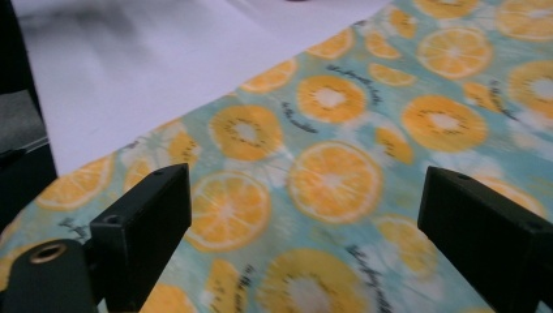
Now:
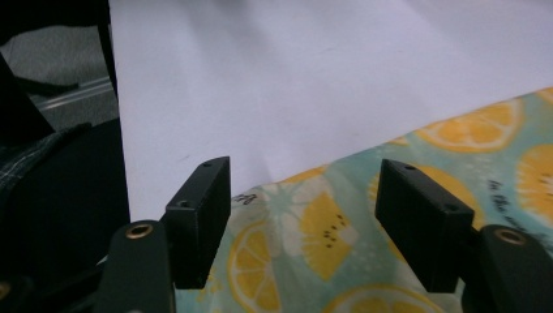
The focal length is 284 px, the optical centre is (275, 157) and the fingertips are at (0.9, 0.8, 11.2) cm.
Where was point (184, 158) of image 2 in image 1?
[95, 130]
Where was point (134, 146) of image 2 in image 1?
[57, 133]
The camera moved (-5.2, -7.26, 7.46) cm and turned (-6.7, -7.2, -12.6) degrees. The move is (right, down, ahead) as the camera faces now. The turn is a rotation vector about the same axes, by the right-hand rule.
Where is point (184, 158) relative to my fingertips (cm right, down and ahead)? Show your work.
Match in image 1: (95, 130)
Lens distortion: small
Corrected for the turn = (95, 130) rotated by (6.7, 7.2, 12.6) degrees = (151, 66)
Disparity in y = 66 - 158 = -92 px
Pixels from centre = 66 - 157 = -91 px
Depth = (focal length · move down - pixels from centre · move ahead) / disparity = (284 · (-7.26) - (-91) · 7.46) / (-92) = (-2061.84 - (-678.86)) / (-92) = -1382.98 / (-92) = 15.0 cm
Right of the camera = (x - centre x) · depth / focal length = (184 - 275) · 15.0 / 284 = -4.8 cm
Down from the camera = (y - centre y) · depth / focal length = (158 - 157) · 15.0 / 284 = 0.1 cm
From the fingertips = (right, down, depth) - fingertips = (-4.8, 0.1, 15.0) - (0.9, 0.8, 11.2) = (-5.7, -0.7, 3.8) cm
Would closing now pinch that exact spot? no
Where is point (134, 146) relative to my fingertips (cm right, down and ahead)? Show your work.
Match in image 1: (57, 133)
Lens distortion: small
Corrected for the turn = (57, 133) rotated by (6.7, 7.2, 12.6) degrees = (117, 62)
Disparity in y = 62 - 146 = -84 px
Pixels from centre = 62 - 157 = -95 px
Depth = (focal length · move down - pixels from centre · move ahead) / disparity = (284 · (-7.26) - (-95) · 7.46) / (-84) = (-2061.84 - (-708.7)) / (-84) = -1353.14 / (-84) = 16.1 cm
Right of the camera = (x - centre x) · depth / focal length = (134 - 275) · 16.1 / 284 = -8.0 cm
Down from the camera = (y - centre y) · depth / focal length = (146 - 157) · 16.1 / 284 = -0.6 cm
From the fingertips = (right, down, depth) - fingertips = (-8.0, -0.6, 16.1) - (0.9, 0.8, 11.2) = (-8.9, -1.4, 4.9) cm
Would closing now pinch that exact spot? no
